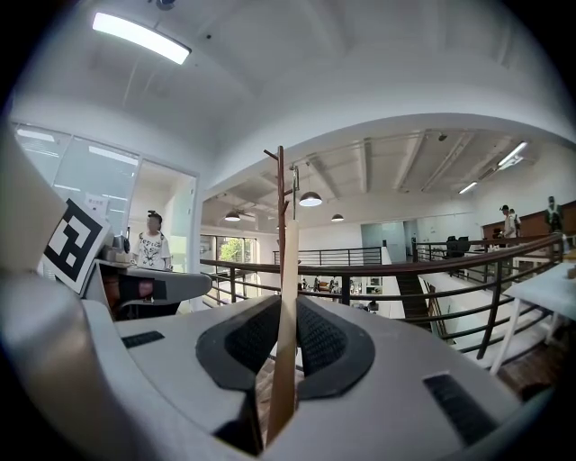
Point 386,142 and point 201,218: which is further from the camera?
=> Point 386,142, by depth.
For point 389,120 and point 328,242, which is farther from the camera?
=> The farther one is point 328,242.
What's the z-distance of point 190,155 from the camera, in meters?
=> That's 1.85 m.
